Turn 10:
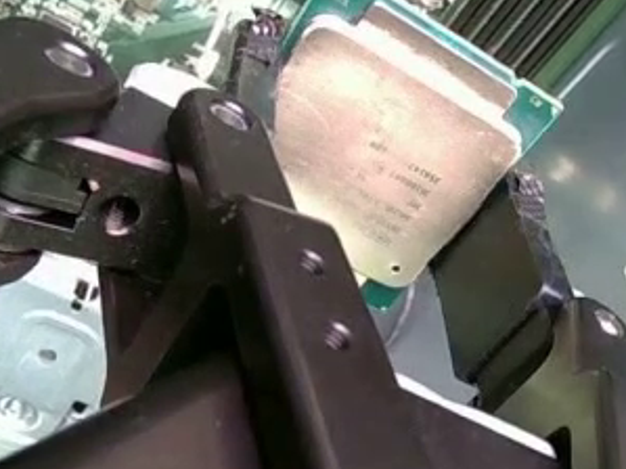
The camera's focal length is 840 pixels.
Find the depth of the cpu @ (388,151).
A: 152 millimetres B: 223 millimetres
A
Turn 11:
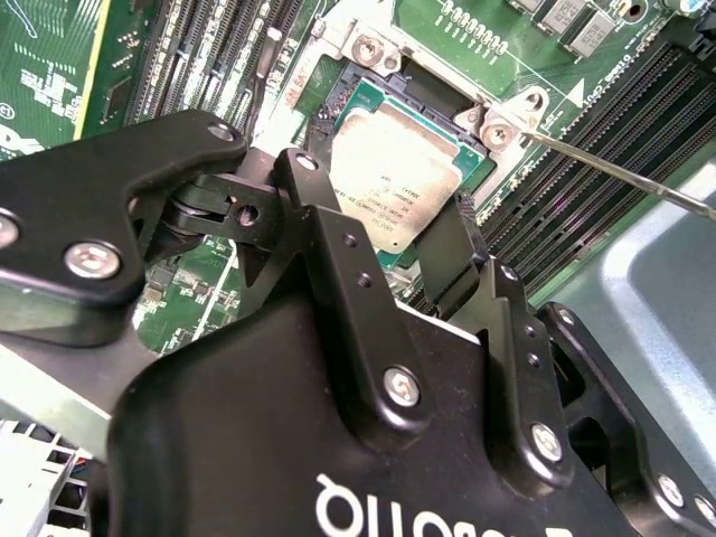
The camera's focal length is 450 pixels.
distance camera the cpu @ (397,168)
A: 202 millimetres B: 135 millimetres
B
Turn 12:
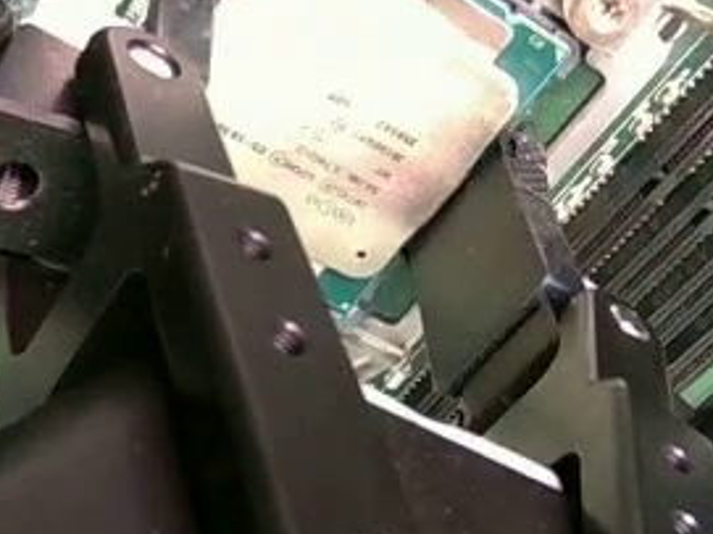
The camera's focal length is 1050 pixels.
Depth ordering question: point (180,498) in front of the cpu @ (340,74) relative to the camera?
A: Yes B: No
A
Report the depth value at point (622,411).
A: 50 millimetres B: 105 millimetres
B
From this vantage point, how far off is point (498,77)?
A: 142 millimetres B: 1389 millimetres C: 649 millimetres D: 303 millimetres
A
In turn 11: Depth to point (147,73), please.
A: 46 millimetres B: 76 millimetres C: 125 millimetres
C
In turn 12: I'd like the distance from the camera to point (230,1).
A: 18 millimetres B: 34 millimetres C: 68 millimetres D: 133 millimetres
D
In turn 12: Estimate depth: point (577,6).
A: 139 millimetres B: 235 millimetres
A
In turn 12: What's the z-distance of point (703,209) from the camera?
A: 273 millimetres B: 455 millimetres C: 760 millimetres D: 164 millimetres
D
